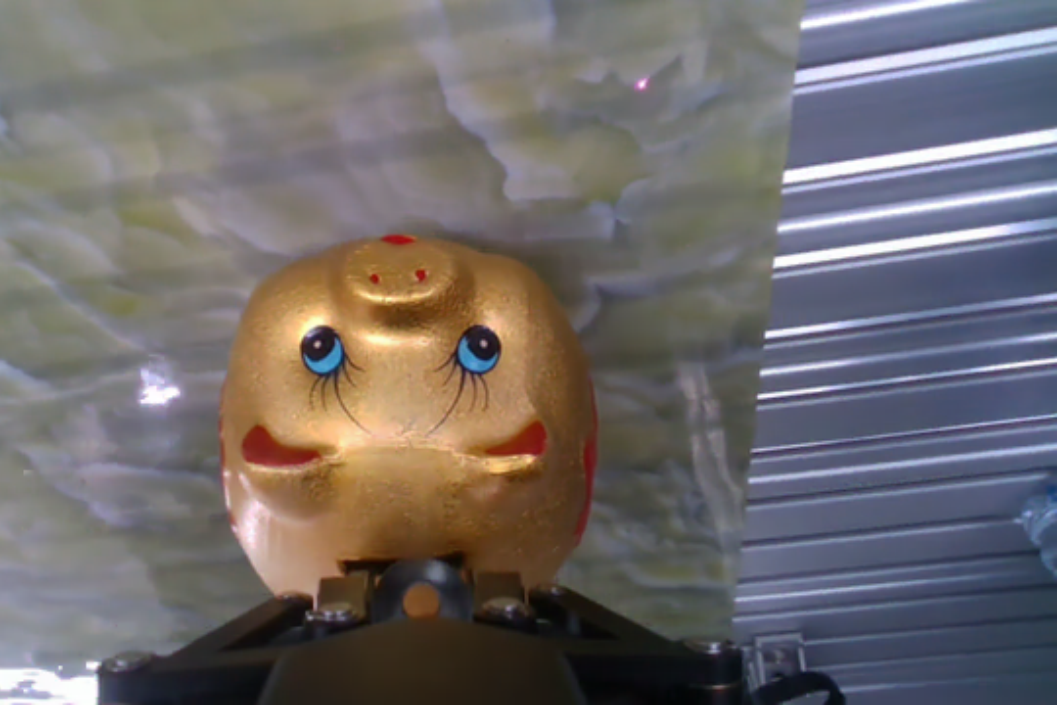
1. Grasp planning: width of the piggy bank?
4.6 in.
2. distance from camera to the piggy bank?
9.7 in.
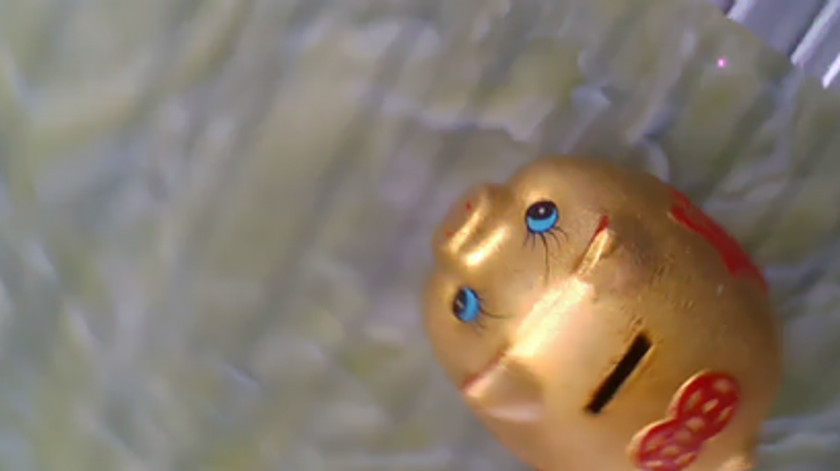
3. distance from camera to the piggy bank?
13.1 in.
